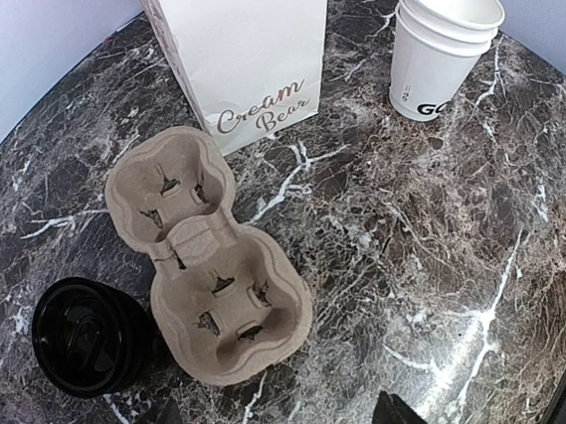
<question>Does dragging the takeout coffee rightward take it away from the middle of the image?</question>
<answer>no</answer>
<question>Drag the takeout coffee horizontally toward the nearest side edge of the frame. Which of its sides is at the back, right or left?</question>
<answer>right</answer>
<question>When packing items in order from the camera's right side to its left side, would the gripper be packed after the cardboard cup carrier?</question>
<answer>no</answer>
